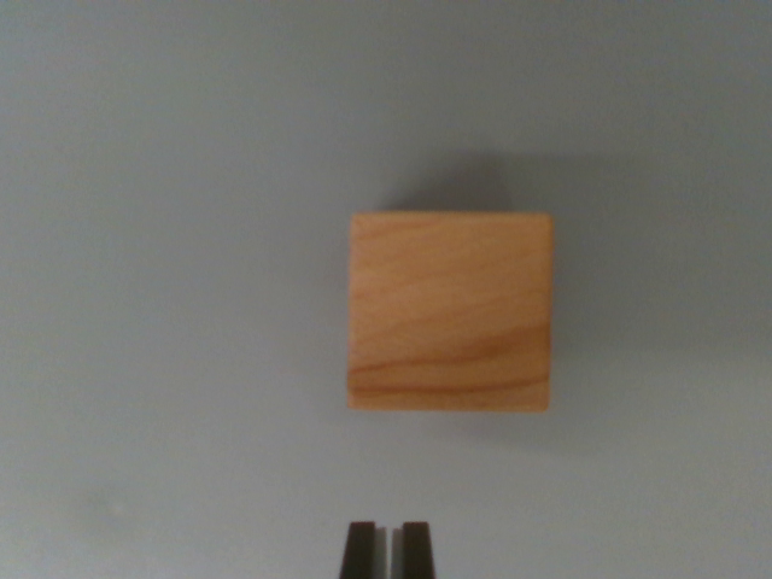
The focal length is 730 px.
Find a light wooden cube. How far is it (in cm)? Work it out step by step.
Position in the image: (451, 288)
Endpoints: (351, 310), (551, 312)
Size in pixels = √((551 - 351)² + (312 - 310)²) = 200 px
True size ≈ 4.4 cm
Depth = focal length · true size / size in pixels = 730 · 4.4 / 200 = 16.1 cm
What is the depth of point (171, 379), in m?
0.204
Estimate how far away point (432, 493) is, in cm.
20.6
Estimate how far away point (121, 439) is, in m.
0.205
